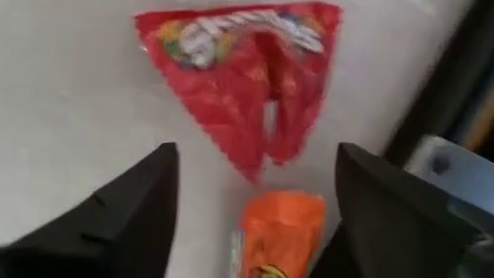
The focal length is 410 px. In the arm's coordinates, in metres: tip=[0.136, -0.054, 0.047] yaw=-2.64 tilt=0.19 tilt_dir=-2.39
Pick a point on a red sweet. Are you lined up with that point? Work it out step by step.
Red sweet: pixel (247, 75)
Going straight down, the gripper lands at: (237, 113)
Offset right in the image ≈ 0.004 m
Offset up in the image ≈ 0.014 m
Image right, in the arm's axes = (cos(yaw), sin(yaw)) = (cos(-2.64), sin(-2.64)) = (-0.877, -0.481)
Image up, in the arm's axes = (-sin(yaw), cos(yaw)) = (0.481, -0.877)
Move = offset right * image right + offset up * image up = 0.004 * (-0.877, -0.481) + 0.014 * (0.481, -0.877) = (0.003, -0.014) m
Target = tip + move = (0.136, -0.054) + (0.003, -0.014) = (0.139, -0.068) m
Length of the move = sqrt(0.003^2 + (-0.014)^2) = 0.014 m
Lined up (within 0.02 m)? 0.014 < 0.02, so yes
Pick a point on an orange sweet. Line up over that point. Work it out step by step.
Orange sweet: pixel (274, 267)
Going straight down, the gripper lands at: (237, 113)
Offset right in the image ≈ 0.019 m
Offset up in the image ≈ -0.075 m
Image right, in the arm's axes = (cos(yaw), sin(yaw)) = (cos(-2.64), sin(-2.64)) = (-0.877, -0.481)
Image up, in the arm's axes = (-sin(yaw), cos(yaw)) = (0.481, -0.877)
Move = offset right * image right + offset up * image up = 0.019 * (-0.877, -0.481) + (-0.075) * (0.481, -0.877) = (-0.053, 0.057) m
Target = tip + move = (0.136, -0.054) + (-0.053, 0.057) = (0.083, 0.003) m
Length of the move = sqrt((-0.053)^2 + 0.057^2) = 0.078 m
Already lined up (within 0.02 m)? 0.078 >= 0.02, so no
